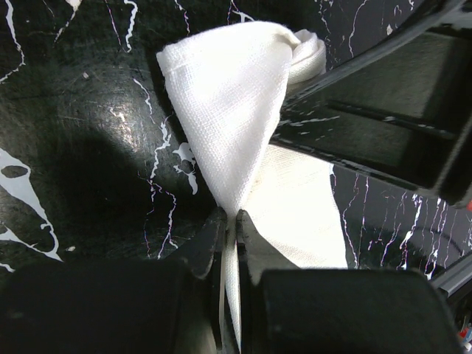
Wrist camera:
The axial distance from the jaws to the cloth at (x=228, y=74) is 2.7 cm.
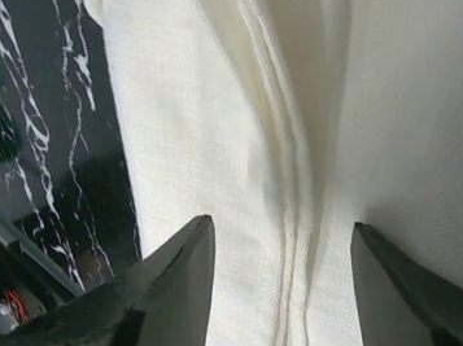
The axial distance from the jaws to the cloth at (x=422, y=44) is 1.5 cm.
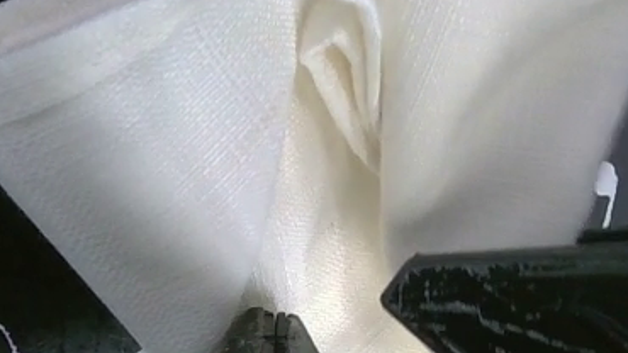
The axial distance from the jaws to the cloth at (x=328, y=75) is 2.3 cm.
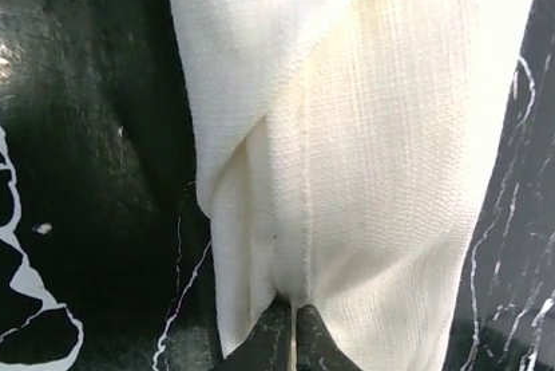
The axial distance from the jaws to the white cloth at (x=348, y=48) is 3.4 cm.
